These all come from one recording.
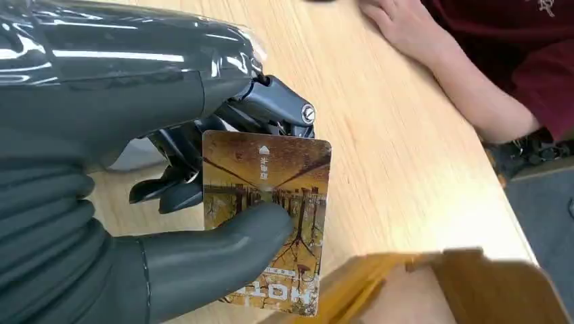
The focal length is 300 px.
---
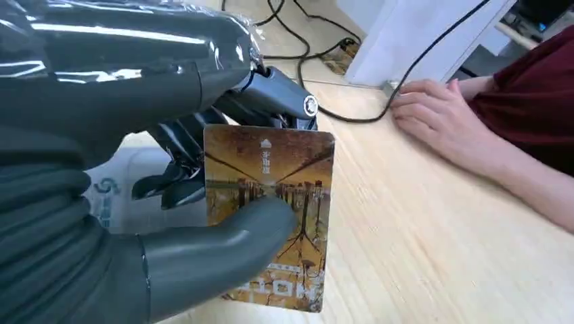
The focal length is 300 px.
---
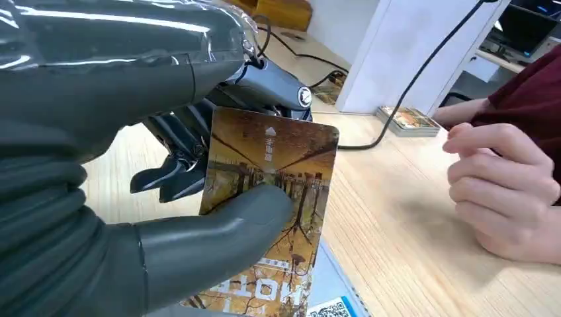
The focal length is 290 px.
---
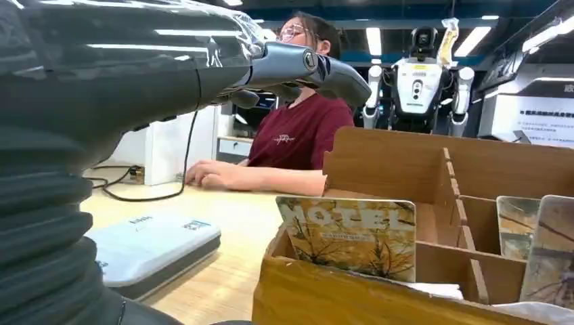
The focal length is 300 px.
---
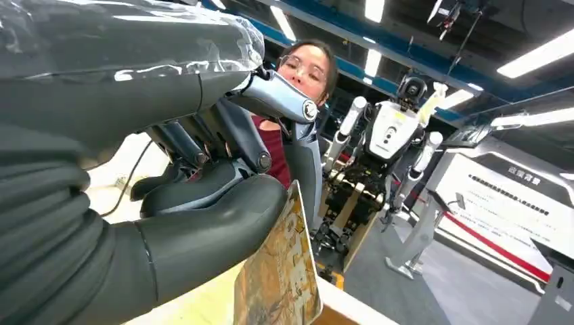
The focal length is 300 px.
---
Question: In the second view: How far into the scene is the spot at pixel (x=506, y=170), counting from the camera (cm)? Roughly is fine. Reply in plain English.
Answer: Somewhere near 44 cm.

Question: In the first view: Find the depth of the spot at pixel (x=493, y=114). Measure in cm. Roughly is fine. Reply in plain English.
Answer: I'd estimate 52 cm.

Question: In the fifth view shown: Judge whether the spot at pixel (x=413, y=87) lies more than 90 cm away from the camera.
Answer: yes

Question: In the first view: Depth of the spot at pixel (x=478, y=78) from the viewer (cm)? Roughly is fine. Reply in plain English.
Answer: 51 cm or so.

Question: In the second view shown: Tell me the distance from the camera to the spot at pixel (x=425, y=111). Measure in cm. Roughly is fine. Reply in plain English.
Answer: Its depth is about 44 cm.

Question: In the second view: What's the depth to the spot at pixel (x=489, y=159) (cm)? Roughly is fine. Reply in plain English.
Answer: Roughly 43 cm from the viewpoint.

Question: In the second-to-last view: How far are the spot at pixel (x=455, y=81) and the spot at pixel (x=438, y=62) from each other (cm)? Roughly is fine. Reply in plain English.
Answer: Estimated: 16 cm.

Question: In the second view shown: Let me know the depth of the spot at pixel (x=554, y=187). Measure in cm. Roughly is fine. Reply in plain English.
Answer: 43 cm.

